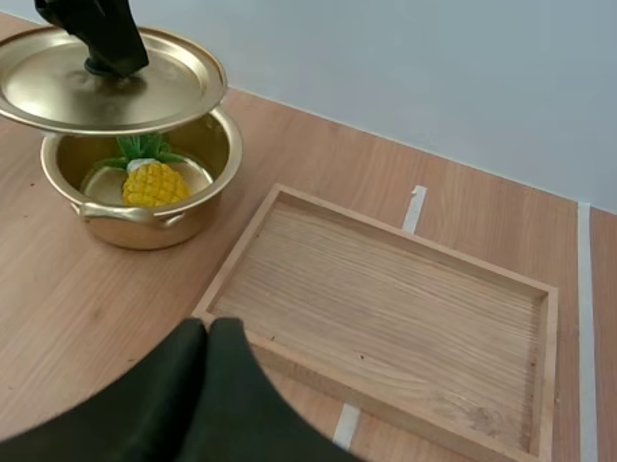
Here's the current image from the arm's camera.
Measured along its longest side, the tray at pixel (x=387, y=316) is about 260 mm.
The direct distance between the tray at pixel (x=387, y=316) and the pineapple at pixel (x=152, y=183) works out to 219 mm.
